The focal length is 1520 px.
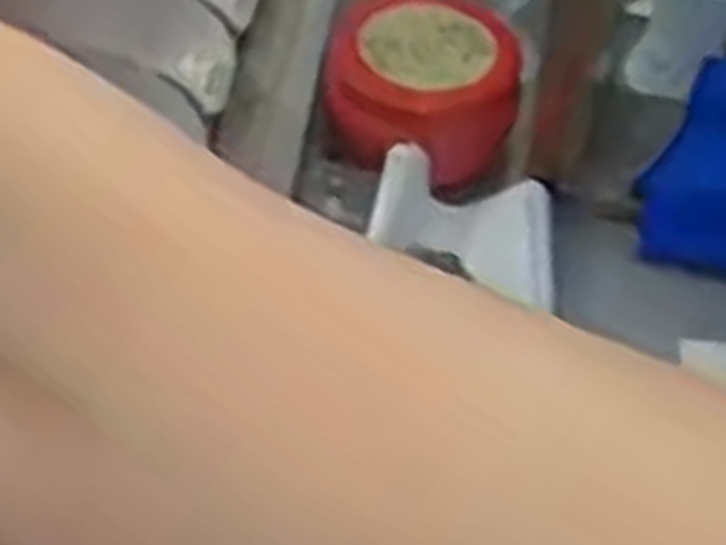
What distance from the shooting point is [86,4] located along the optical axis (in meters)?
0.874

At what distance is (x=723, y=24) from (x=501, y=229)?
0.708 feet

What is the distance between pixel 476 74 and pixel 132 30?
0.207 m

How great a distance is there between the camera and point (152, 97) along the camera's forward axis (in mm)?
837

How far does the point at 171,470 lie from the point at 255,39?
0.685 meters

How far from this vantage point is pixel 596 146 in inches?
32.37

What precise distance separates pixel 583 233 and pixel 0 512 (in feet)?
2.029

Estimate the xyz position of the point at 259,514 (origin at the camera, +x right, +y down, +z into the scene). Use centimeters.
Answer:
(-1.5, 3.5, 22.0)

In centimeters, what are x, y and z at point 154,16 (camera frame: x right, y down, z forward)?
(-12.2, -15.0, 88.2)

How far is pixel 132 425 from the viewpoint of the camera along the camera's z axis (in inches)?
8.72

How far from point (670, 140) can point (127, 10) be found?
319 millimetres

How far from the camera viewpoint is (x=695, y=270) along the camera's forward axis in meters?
0.824

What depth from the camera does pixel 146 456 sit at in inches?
8.69

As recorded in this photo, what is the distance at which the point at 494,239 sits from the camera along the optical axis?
78.7 cm

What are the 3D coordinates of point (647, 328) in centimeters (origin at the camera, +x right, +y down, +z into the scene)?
(14.8, 2.9, 80.1)

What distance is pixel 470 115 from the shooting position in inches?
31.58

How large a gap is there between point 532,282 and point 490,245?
0.029 metres

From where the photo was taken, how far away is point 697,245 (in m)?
0.822
